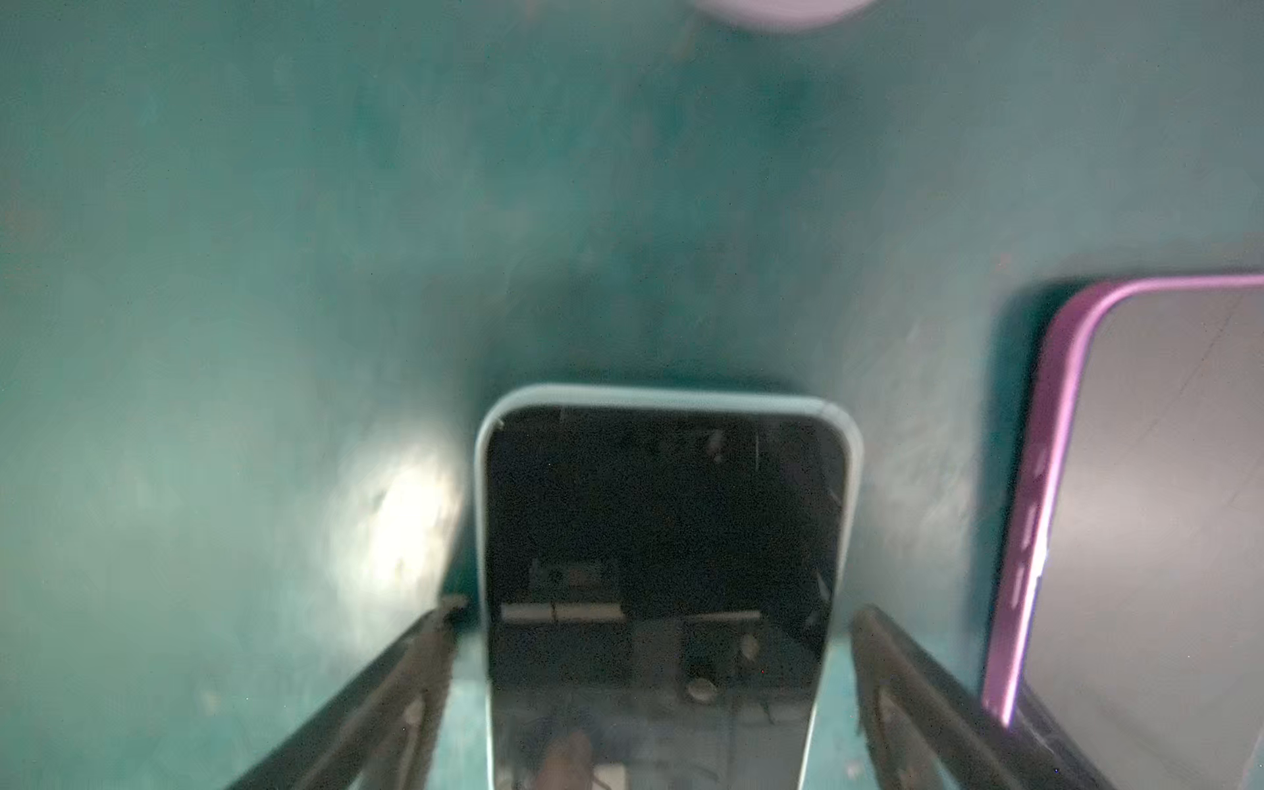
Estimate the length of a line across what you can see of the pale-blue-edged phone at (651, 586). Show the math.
True size ≈ 7.2 cm
Endpoints: (478, 586), (838, 586)
Apparent size = 838 - 478 = 360 px
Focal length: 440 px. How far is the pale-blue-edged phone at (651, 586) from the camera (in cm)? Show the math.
Distance = focal length · true size / apparent size = 440 · 7.2 / 360 = 8.8 cm
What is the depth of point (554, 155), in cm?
8.0
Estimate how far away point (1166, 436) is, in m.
0.094
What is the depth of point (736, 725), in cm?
9.8
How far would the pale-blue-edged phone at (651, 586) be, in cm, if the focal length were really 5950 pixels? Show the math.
Distance = focal length · true size / apparent size = 5950 · 7.2 / 360 = 119.0 cm
